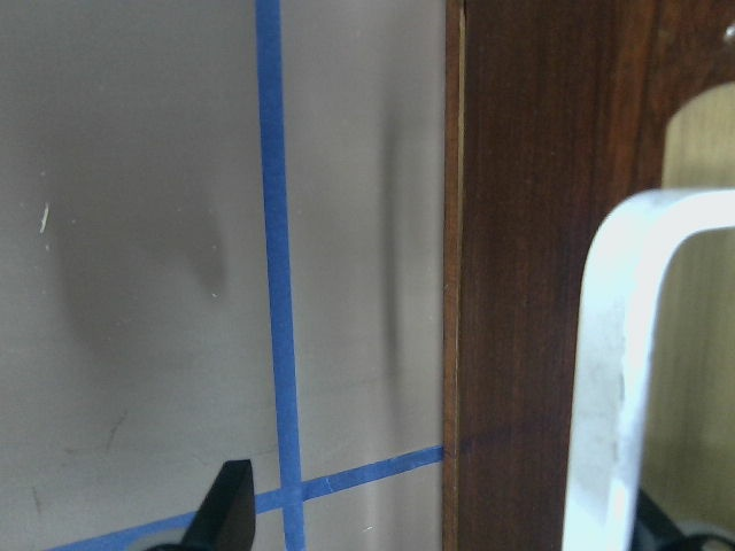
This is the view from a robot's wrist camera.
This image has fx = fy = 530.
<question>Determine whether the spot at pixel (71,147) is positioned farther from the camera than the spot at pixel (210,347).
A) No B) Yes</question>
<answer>A)</answer>
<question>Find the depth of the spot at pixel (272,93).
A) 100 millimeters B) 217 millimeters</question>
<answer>B)</answer>
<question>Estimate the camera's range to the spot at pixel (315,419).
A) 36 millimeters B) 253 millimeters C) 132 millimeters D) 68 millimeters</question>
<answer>B)</answer>
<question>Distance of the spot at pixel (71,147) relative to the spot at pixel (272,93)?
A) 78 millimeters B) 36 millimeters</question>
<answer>A)</answer>
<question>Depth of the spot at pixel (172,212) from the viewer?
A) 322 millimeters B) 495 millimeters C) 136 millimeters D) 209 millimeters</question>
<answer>D)</answer>
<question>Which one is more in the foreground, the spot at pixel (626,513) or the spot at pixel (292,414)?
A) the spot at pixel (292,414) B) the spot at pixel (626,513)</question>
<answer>B)</answer>
